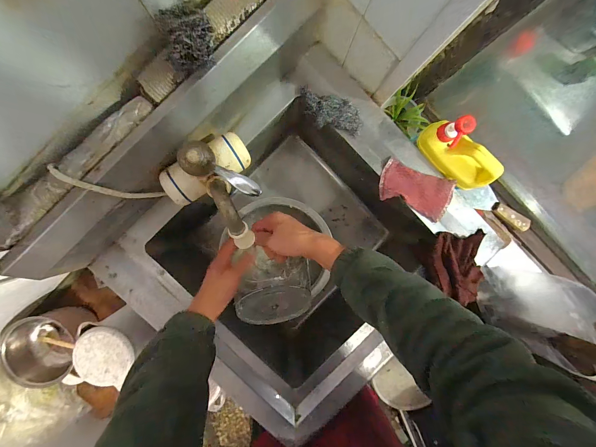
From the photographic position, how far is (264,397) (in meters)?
0.523

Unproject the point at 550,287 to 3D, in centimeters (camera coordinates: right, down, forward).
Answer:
(61.0, 15.6, 64.8)

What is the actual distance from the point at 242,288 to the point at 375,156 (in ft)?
1.158

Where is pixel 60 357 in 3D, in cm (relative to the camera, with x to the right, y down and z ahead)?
(-61.7, 34.8, 69.6)

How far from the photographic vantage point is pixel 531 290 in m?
0.697

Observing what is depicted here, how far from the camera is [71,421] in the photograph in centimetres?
75.3

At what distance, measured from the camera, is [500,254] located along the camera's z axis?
74.9cm

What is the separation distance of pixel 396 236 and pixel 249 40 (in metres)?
0.579

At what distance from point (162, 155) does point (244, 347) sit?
0.377 metres

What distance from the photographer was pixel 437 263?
508mm

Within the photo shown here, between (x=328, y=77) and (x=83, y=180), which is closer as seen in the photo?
(x=83, y=180)

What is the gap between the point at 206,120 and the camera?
0.403 metres

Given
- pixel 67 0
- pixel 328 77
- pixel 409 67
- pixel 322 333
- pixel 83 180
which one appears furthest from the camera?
pixel 322 333

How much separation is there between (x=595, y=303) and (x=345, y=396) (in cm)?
55.4

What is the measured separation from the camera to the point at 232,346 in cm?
51.1

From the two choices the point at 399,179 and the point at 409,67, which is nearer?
the point at 409,67

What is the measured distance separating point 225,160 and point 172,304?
0.298 meters

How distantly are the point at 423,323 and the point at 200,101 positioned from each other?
42.7cm

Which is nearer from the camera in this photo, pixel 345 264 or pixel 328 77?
pixel 345 264

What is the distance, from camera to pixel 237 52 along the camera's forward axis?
1.211 feet

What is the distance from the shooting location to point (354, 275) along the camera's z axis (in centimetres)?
39.4

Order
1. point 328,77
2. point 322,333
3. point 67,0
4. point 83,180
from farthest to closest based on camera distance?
point 322,333, point 328,77, point 83,180, point 67,0

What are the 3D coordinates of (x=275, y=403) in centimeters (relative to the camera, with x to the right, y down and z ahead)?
(-4.4, 35.4, 52.8)
